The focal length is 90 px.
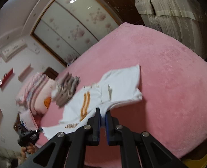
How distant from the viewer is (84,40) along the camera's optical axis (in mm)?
2138

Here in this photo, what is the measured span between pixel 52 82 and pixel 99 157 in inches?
53.63

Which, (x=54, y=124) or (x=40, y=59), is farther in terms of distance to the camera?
(x=40, y=59)

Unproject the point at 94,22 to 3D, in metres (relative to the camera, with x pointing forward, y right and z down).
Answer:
(1.765, -0.221, -1.583)

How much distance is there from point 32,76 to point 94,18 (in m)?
1.911

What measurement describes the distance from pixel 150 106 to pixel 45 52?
9.839ft

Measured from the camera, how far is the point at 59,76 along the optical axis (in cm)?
193.9

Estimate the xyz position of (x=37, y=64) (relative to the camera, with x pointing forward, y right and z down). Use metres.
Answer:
(1.790, -1.809, -0.571)

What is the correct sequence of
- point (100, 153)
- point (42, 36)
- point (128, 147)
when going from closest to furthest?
point (128, 147)
point (100, 153)
point (42, 36)

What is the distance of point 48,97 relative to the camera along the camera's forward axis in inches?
42.83

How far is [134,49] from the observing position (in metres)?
0.466

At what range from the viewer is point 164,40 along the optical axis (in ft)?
1.076

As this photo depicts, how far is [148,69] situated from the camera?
0.308m

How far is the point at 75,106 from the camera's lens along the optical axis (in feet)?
1.643

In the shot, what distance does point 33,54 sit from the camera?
173.4 centimetres

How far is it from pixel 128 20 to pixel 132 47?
2.544 meters

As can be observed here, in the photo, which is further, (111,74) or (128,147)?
(111,74)
